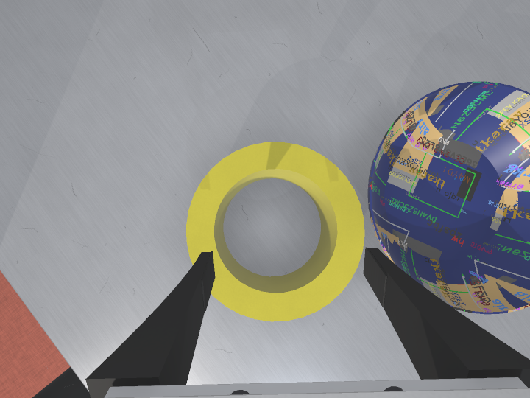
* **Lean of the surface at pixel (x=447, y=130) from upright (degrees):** 43 degrees
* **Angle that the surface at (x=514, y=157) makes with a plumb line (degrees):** 41 degrees
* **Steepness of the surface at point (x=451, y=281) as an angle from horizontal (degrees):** 53 degrees
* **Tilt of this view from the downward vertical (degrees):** 3 degrees
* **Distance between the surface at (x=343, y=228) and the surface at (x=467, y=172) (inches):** 5.0 inches
